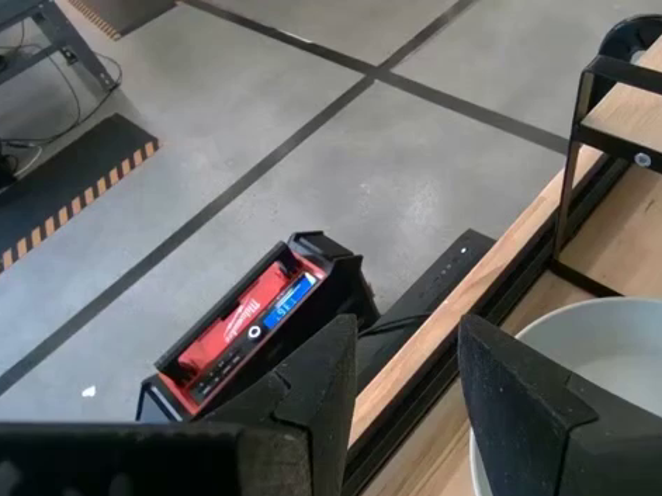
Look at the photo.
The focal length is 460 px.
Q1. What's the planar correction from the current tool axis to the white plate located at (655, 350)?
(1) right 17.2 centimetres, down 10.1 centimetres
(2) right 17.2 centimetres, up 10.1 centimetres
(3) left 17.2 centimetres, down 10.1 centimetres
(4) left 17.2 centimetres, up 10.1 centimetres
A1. 1

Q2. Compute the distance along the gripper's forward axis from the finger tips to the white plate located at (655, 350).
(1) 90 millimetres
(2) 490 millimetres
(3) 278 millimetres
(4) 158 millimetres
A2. 4

